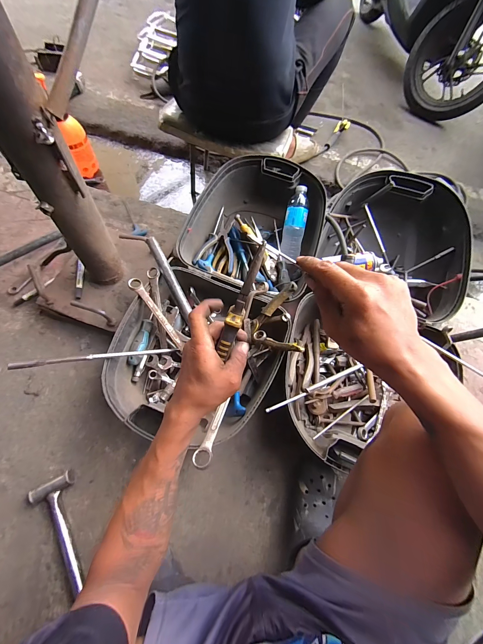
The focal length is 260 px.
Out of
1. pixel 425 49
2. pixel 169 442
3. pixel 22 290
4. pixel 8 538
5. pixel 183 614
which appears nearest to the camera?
pixel 169 442

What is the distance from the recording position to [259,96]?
0.799 m

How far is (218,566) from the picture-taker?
0.521 meters

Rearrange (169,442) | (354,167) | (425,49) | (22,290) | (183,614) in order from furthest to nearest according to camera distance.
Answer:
(425,49) → (354,167) → (22,290) → (183,614) → (169,442)

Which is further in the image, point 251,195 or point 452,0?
point 452,0

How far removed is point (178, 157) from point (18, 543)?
153.9cm

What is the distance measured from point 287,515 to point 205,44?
124.3 centimetres

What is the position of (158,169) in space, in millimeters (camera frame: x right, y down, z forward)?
(-422, -775, 1319)

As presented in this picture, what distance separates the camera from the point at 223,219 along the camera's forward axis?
810 mm

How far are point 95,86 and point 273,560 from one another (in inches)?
91.28

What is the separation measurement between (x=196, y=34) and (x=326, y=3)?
470 mm

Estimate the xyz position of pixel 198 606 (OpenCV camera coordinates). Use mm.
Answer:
(-60, 403, 367)

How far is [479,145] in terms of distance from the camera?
4.813 feet

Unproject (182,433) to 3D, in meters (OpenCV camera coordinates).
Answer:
(-0.070, 0.133, 0.308)

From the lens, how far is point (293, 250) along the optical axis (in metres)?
0.762

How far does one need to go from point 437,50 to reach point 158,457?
2.274m

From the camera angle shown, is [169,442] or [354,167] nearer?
[169,442]

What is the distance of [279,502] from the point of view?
0.568 m

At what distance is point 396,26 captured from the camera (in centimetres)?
159.4

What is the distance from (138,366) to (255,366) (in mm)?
285

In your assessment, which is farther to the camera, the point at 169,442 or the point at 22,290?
the point at 22,290

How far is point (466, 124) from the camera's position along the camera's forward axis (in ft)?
5.099

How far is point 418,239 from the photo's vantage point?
813mm
